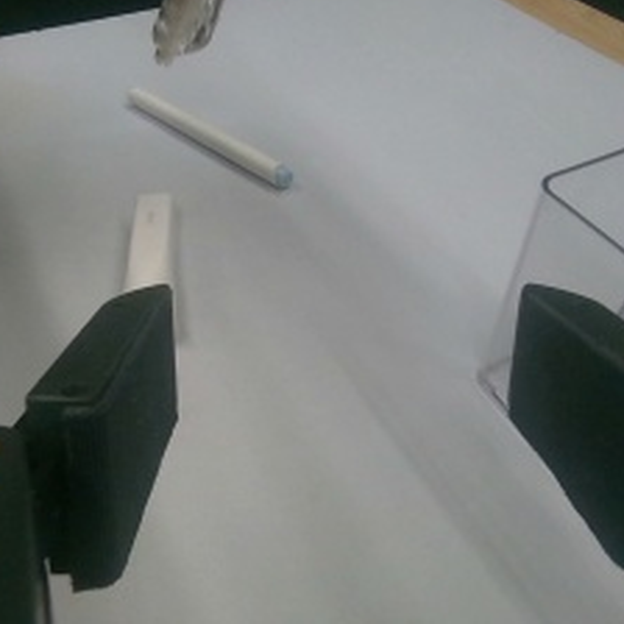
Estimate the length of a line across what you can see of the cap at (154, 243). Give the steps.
Actual size ≈ 2.1 cm
Opposite edges: (129, 243), (174, 243)
Size in the image = 174 − 129 = 45 px
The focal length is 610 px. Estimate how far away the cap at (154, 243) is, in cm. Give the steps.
Distance = focal length × actual size ÷ size in the image = 610 × 2.1 ÷ 45 = 28.5 cm
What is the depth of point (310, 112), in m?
0.408
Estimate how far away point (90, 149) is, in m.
0.379
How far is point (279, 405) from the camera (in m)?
0.251
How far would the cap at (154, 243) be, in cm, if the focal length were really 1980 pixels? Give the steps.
Distance = focal length × actual size ÷ size in the image = 1980 × 2.1 ÷ 45 = 92.4 cm
